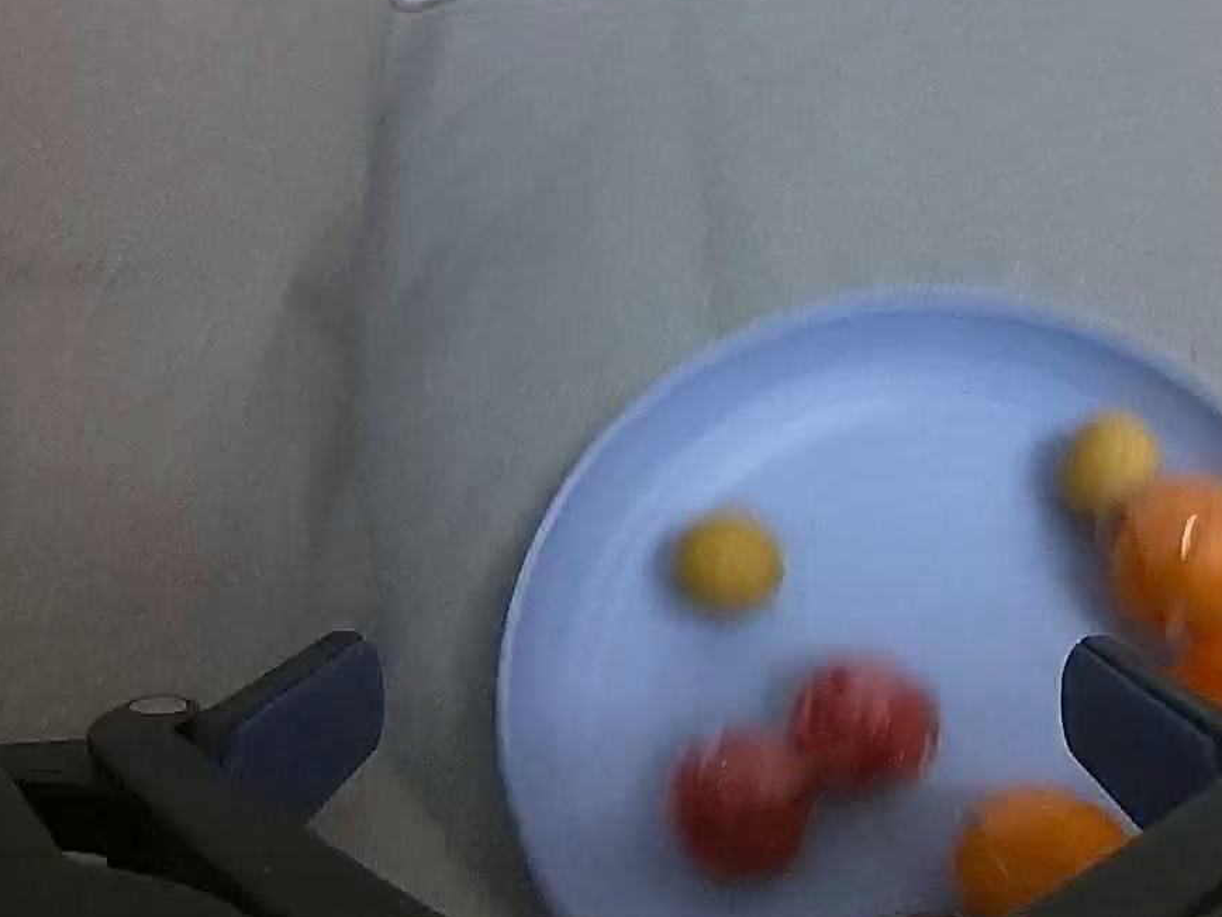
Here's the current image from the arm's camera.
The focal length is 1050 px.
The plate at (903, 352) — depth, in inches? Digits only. 10.8
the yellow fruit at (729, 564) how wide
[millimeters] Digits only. 26
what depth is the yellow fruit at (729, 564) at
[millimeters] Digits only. 243
